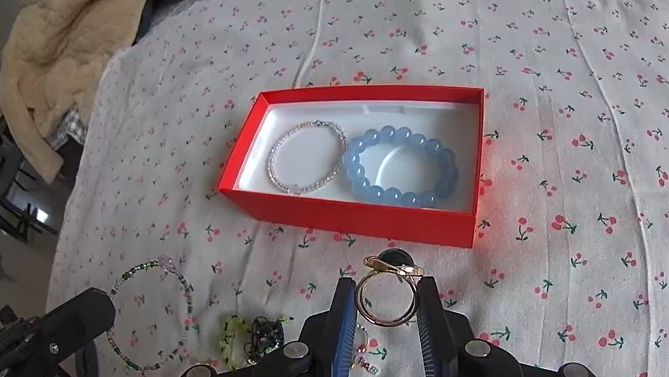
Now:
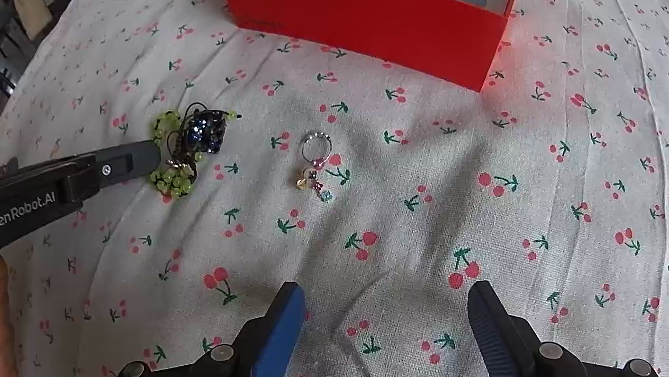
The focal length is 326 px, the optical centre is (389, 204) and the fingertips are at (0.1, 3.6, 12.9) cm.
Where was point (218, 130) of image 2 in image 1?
[279, 335]
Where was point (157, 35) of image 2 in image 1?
[190, 238]
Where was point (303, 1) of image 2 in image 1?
[306, 213]
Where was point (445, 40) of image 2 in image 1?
[431, 229]
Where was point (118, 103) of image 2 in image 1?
[181, 305]
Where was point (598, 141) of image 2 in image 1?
[579, 262]
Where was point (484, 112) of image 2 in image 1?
[477, 273]
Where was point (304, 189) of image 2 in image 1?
[357, 368]
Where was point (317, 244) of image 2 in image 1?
out of view
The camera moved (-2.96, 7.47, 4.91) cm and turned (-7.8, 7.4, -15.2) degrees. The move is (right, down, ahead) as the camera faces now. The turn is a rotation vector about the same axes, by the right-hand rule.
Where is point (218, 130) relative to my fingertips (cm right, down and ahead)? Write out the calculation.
In image 1: (279, 335)
Lens distortion: too large to triangulate
Estimated depth ≈ 14.9 cm
Right of the camera ≈ -8.8 cm
Down from the camera ≈ -3.8 cm
From the fingertips = (right, down, depth) − fingertips = (-8.8, -3.8, 14.9) − (0.1, 3.6, 12.9) = (-8.9, -7.4, 2.0) cm
Between the fingers? no
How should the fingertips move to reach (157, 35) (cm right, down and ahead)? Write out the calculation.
In image 1: (190, 238)
Lens distortion: too large to triangulate
Estimated depth ≈ 18.1 cm
Right of the camera ≈ -18.0 cm
Down from the camera ≈ -13.2 cm
From the fingertips = (right, down, depth) − fingertips = (-18.0, -13.2, 18.1) − (0.1, 3.6, 12.9) = (-18.1, -16.8, 5.2) cm
Between the fingers? no
